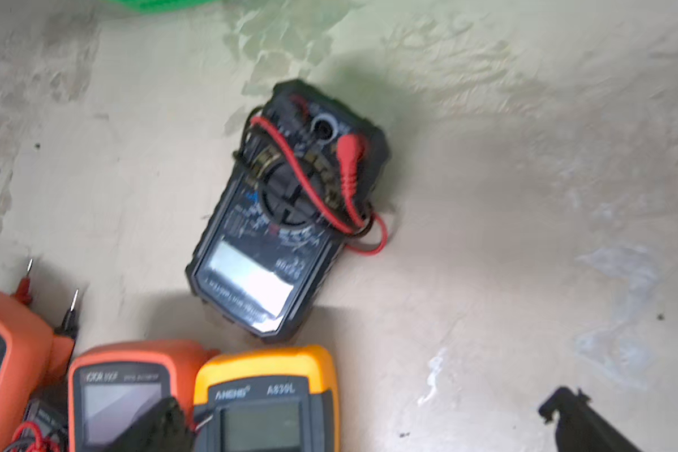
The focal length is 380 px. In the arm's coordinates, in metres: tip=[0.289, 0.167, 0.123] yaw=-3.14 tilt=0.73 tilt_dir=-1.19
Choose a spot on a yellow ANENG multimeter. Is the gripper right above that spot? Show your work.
Yellow ANENG multimeter: pixel (267, 444)
Going straight down, the gripper lands at: (438, 355)
Error right in the picture: about -0.079 m
Error up in the picture: about -0.039 m
Picture right, in the arm's axes = (cos(yaw), sin(yaw)) = (cos(-3.14), sin(-3.14)) = (-1.000, -0.002)
Picture up, in the arm's axes = (-sin(yaw), cos(yaw)) = (0.002, -1.000)
Move = error right * picture right + error up * picture up = -0.079 * (-1.000, -0.002) + (-0.039) * (0.002, -1.000) = (0.079, 0.039) m
Target = tip + move = (0.289, 0.167) + (0.079, 0.039) = (0.368, 0.206) m
Length of the move = sqrt(0.079^2 + 0.039^2) = 0.088 m
Lined up (within 0.02 m)? 0.088 >= 0.02, so no
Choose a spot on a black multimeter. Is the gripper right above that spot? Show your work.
Black multimeter: pixel (267, 248)
Going straight down, the gripper lands at: (438, 355)
Error right in the picture: about -0.079 m
Error up in the picture: about 0.049 m
Picture right, in the arm's axes = (cos(yaw), sin(yaw)) = (cos(-3.14), sin(-3.14)) = (-1.000, -0.002)
Picture up, in the arm's axes = (-sin(yaw), cos(yaw)) = (0.002, -1.000)
Move = error right * picture right + error up * picture up = -0.079 * (-1.000, -0.002) + 0.049 * (0.002, -1.000) = (0.079, -0.049) m
Target = tip + move = (0.289, 0.167) + (0.079, -0.049) = (0.368, 0.118) m
Length of the move = sqrt(0.079^2 + (-0.049)^2) = 0.093 m
Lined up (within 0.02 m)? 0.093 >= 0.02, so no
